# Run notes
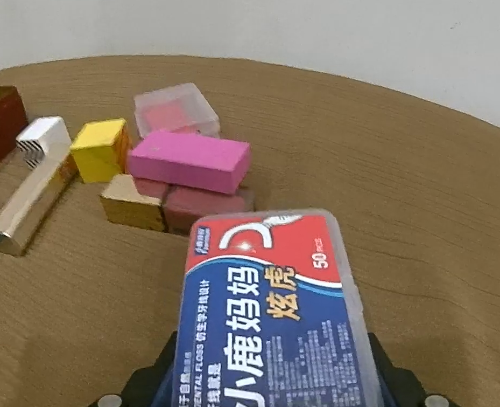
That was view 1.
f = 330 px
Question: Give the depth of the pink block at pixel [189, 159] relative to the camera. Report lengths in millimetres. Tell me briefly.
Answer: Approximately 138mm.

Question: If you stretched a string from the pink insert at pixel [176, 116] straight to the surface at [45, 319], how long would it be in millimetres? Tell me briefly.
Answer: Just about 136mm.

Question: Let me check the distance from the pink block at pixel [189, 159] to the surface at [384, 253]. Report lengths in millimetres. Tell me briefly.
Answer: Around 101mm.

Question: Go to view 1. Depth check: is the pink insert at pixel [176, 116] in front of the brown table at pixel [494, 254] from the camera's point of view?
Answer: No

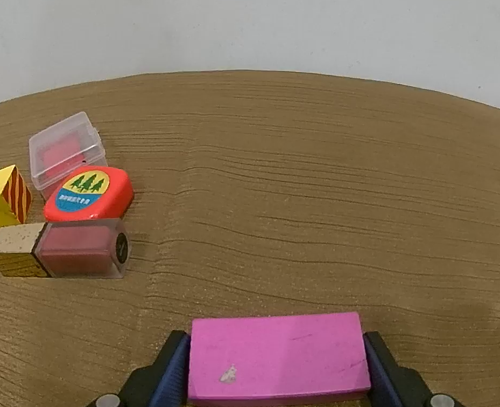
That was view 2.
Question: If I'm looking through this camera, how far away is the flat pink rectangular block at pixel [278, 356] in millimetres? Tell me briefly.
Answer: It's 92mm away.

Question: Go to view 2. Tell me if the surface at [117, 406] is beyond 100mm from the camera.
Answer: No

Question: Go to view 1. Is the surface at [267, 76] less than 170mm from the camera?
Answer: No

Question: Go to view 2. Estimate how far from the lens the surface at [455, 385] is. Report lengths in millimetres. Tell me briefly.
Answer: Somewhere near 90mm.

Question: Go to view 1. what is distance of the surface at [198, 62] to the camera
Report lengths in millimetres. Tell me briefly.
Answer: Looks like 322mm.

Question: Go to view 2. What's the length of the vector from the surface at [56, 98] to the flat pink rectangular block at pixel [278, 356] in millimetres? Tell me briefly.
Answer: Estimated: 347mm.

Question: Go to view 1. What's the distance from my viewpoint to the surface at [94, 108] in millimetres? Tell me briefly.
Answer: Estimated at 259mm.

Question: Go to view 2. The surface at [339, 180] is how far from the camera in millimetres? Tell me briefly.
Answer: Maybe 174mm.

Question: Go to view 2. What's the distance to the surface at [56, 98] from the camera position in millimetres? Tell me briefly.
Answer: Around 302mm.

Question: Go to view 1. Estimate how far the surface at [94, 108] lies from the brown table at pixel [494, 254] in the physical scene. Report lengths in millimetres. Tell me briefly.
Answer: My estimate is 316mm.

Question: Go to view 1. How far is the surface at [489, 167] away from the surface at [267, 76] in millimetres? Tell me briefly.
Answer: That's roughly 206mm.

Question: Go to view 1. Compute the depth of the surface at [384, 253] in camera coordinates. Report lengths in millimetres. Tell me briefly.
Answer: The camera is 149mm from the surface at [384, 253].

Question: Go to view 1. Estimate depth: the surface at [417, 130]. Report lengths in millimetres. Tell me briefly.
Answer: About 233mm.

